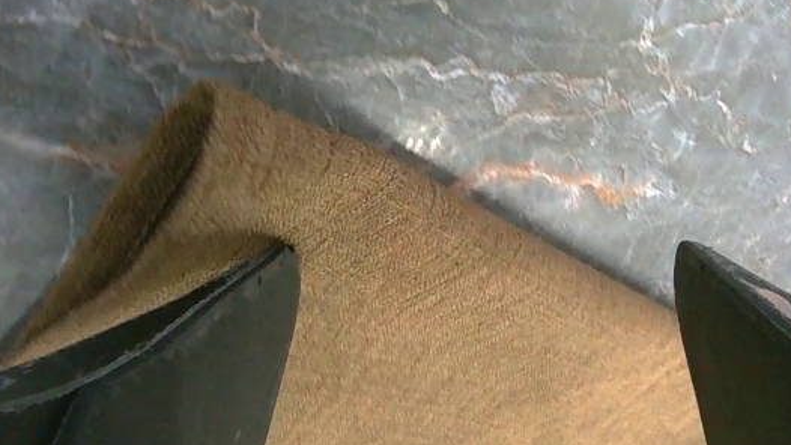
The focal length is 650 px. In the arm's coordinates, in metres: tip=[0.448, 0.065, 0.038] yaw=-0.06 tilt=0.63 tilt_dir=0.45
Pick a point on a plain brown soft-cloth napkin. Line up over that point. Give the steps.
Plain brown soft-cloth napkin: at (487, 412)
Where the gripper would land: (432, 204)
Error right in the picture ≈ 0.021 m
Error up in the picture ≈ -0.108 m
Picture right, in the arm's axes = (cos(yaw), sin(yaw)) = (cos(-0.06), sin(-0.06)) = (0.998, -0.060)
Picture up, in the arm's axes = (-sin(yaw), cos(yaw)) = (0.060, 0.998)
Move = error right · picture right + error up · picture up = 0.021 · (0.998, -0.060) + (-0.108) · (0.060, 0.998) = (0.014, -0.109) m
Goal = tip + move = (0.448, 0.065) + (0.014, -0.109) = (0.462, -0.044) m
Distance to move = √(0.014² + (-0.109)²) = 0.110 m
Lined up already (within 0.02 m)? 0.110 ≥ 0.02, so no
